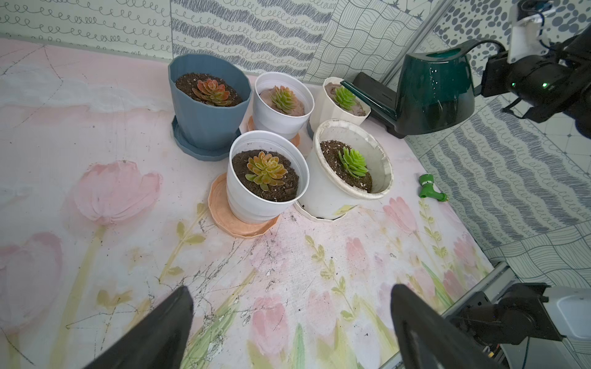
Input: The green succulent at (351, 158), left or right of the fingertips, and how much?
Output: 11.6 centimetres right
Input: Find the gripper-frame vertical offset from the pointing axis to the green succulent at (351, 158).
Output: 5.7 centimetres down
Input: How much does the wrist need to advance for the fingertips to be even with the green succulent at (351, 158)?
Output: 30.9 centimetres
